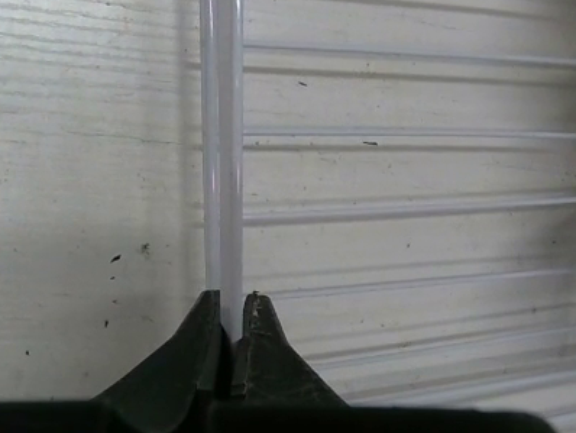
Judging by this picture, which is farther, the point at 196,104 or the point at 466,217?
the point at 466,217

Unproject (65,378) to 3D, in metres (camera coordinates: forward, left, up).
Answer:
(0.207, 0.084, -0.061)

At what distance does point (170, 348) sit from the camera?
102 mm

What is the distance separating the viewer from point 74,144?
0.651 feet

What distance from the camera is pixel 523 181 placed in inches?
10.95

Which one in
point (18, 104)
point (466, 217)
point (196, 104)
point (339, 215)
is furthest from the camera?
point (466, 217)

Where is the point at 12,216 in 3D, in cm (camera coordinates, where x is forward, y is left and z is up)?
(19.3, 9.6, 0.0)

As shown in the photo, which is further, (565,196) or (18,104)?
(565,196)

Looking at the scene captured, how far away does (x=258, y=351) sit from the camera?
10.0cm

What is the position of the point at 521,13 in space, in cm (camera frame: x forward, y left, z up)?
(26.4, -10.5, 9.1)

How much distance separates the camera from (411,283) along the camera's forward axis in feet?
0.850

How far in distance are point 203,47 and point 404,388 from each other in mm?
177

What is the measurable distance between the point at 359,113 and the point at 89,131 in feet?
0.356

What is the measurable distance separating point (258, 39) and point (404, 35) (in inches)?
2.56

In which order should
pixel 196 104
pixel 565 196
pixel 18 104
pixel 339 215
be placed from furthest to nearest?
pixel 565 196 > pixel 339 215 > pixel 196 104 > pixel 18 104

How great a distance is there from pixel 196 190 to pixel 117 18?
0.219ft

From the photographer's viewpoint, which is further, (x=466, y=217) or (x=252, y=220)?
(x=466, y=217)

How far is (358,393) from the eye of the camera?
0.845 ft

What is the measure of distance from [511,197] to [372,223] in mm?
76

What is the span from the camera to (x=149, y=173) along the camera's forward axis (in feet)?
0.688

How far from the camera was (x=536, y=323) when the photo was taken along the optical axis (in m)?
0.294

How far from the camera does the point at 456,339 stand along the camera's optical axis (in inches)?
10.86

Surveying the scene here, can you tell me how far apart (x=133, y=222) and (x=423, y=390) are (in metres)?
0.159
